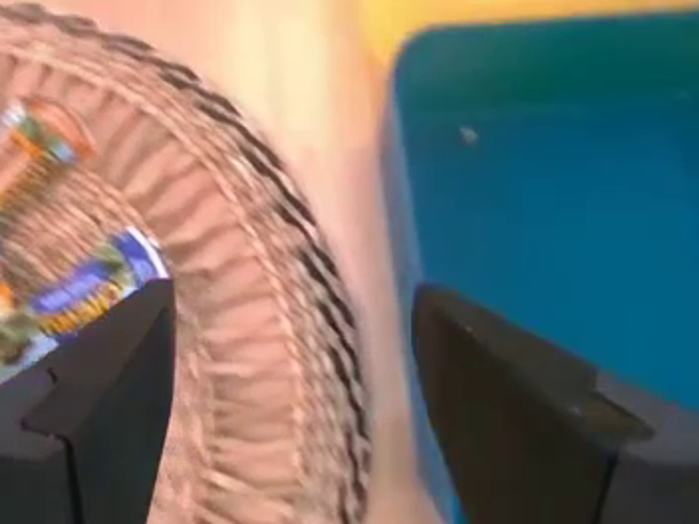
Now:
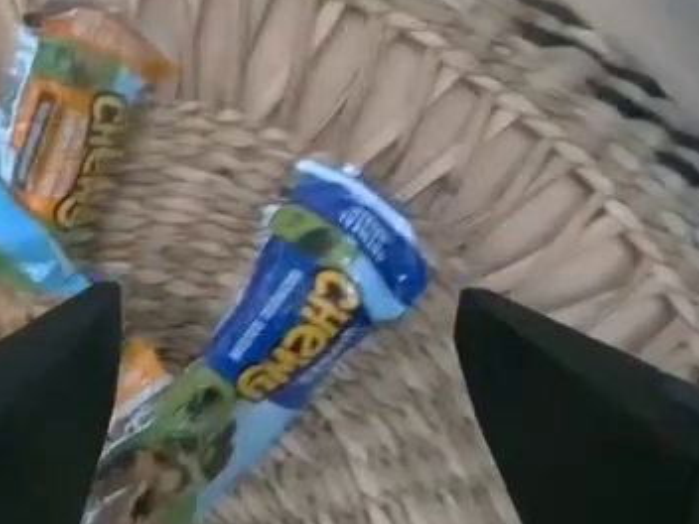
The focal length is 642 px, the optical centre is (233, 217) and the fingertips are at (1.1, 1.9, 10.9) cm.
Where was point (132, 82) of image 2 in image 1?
[65, 151]
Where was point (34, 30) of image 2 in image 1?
[24, 106]
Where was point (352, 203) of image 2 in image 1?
[144, 258]
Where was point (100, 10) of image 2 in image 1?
[64, 110]
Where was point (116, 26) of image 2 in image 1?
[69, 121]
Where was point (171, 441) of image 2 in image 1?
out of view
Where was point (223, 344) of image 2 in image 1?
[44, 297]
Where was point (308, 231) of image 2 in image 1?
[112, 260]
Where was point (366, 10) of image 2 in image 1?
[206, 166]
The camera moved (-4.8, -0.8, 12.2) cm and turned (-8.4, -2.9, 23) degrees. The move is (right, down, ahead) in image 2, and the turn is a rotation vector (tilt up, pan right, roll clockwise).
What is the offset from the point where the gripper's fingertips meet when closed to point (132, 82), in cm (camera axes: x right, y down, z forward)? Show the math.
Same point in image 1: (65, 151)
Lens distortion: small
Corrected for the turn = (65, 151) rotated by (8.4, 2.9, -23) degrees = (65, 124)
Parallax in x = 65 − 132 = -67 px
Pixels from centre = 65 − 233 = -168 px
Depth = (focal length × move right − pixels from centre × move ahead) ÷ parallax = (642 × (-4.8) − (-168) × 12.2) ÷ (-67) = (-3081.6 − (-2049.6)) ÷ (-67) = -1032 ÷ (-67) = 15.4 cm
Right of the camera = (x − centre x) × depth ÷ focal length = (132 − 233) × 15.4 ÷ 642 = -2.4 cm
Down from the camera = (y − centre y) × depth ÷ focal length = (82 − 217) × 15.4 ÷ 642 = -3.2 cm
Offset = (right, down, depth) − fingertips = (-2.4, -3.2, 15.4) − (1.1, 1.9, 10.9) = (-3.5, -5.1, 4.5) cm
Would closing now pinch that exact spot? no
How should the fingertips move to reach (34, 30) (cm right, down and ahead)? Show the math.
Same point in image 1: (24, 106)
Lens distortion: small
Corrected for the turn = (24, 106) rotated by (8.4, 2.9, -23) degrees = (8, 98)
Parallax in y = 98 − 30 = 68 px
Pixels from centre = 98 − 217 = -119 px
Depth = (focal length × move down − pixels from centre × move ahead) ÷ parallax = (642 × (-0.8) − (-119) × 12.2) ÷ 68 = (-513.6 − (-1451.8)) ÷ 68 = 938.2 ÷ 68 = 13.8 cm
Right of the camera = (x − centre x) × depth ÷ focal length = (34 − 233) × 13.8 ÷ 642 = -4.3 cm
Down from the camera = (y − centre y) × depth ÷ focal length = (30 − 217) × 13.8 ÷ 642 = -4.0 cm
Offset = (right, down, depth) − fingertips = (-4.3, -4.0, 13.8) − (1.1, 1.9, 10.9) = (-5.4, -5.9, 2.9) cm
Would closing now pinch that exact spot? no
